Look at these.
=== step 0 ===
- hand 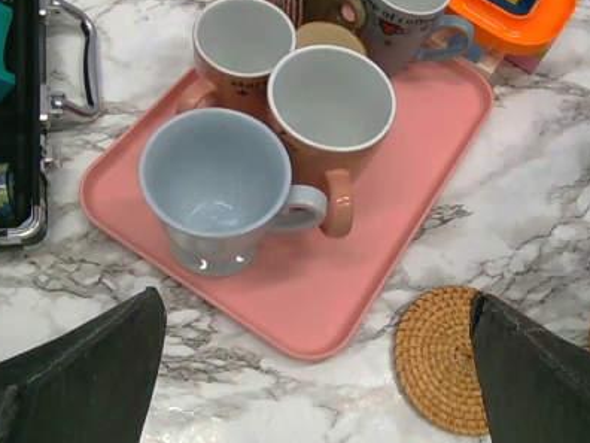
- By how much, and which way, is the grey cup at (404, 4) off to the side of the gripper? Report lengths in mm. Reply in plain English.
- For the grey cup at (404, 4): 57 mm right.
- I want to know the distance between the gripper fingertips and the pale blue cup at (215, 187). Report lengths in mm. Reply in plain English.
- My estimate: 260 mm.
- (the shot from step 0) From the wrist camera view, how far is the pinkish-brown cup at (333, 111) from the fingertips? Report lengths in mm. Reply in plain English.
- It measures 268 mm.
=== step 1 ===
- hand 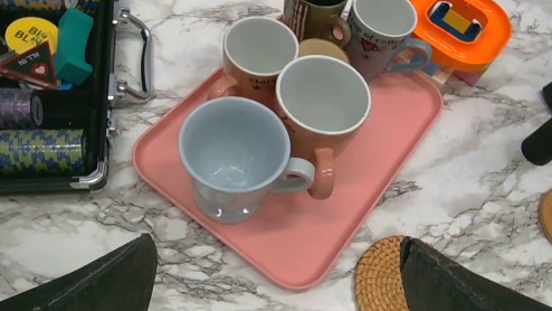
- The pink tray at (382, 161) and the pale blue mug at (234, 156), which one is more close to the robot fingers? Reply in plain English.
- Pretty sure it's the pale blue mug.
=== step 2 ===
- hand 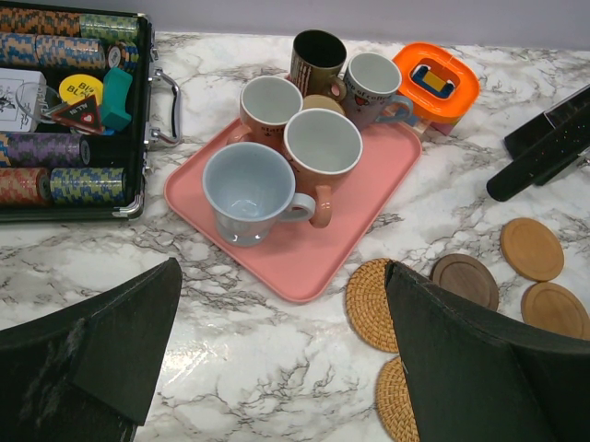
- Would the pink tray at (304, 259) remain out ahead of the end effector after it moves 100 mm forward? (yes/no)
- Yes
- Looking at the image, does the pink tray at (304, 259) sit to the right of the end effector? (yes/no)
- Yes
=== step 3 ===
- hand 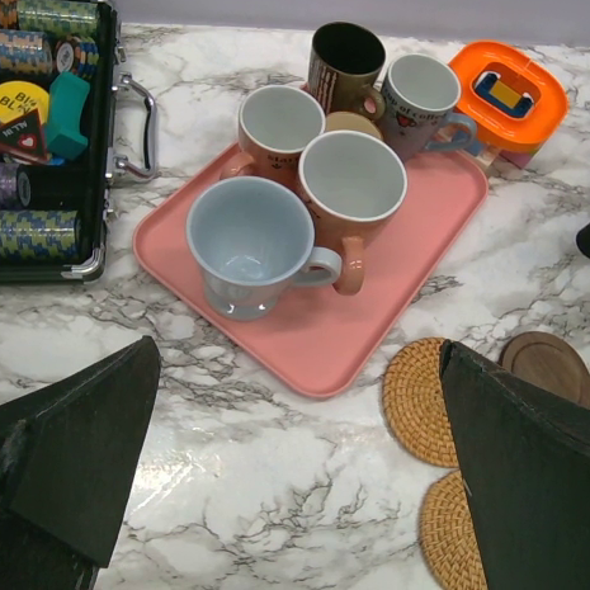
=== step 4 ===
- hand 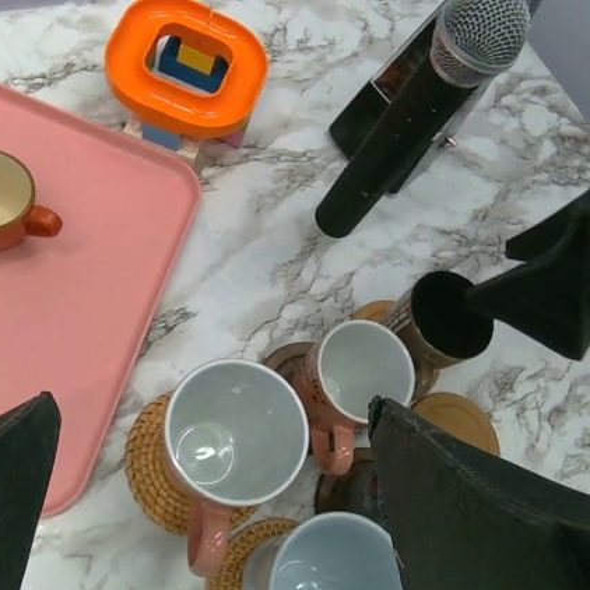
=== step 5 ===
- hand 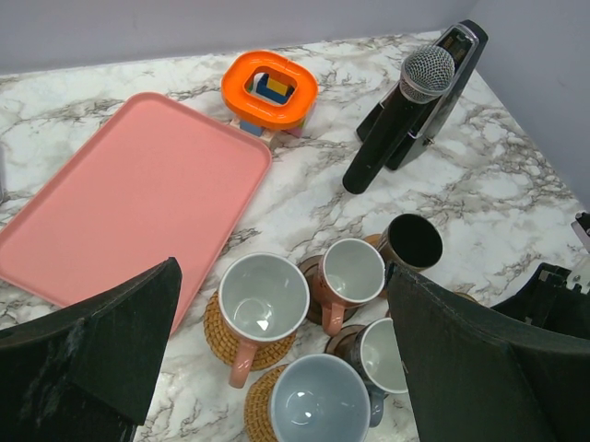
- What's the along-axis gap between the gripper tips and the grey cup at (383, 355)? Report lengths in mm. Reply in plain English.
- The grey cup at (383, 355): 52 mm.
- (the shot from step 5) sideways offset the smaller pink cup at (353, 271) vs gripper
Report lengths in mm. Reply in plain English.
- It comes to 69 mm right.
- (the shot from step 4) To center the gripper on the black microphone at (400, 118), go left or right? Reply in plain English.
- Right.
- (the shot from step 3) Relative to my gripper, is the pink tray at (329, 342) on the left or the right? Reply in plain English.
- Right for the pink tray at (329, 342).
